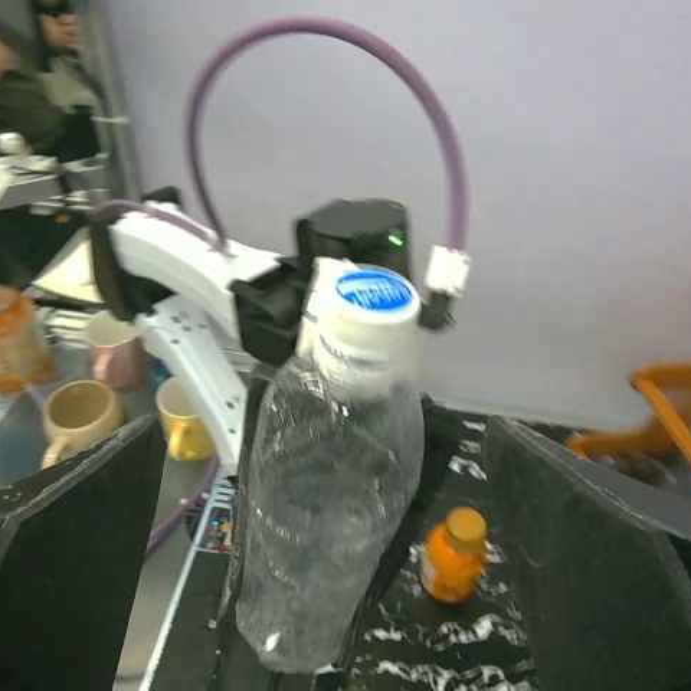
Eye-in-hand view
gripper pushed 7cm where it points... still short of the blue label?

no

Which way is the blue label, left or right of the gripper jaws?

Right, I think.

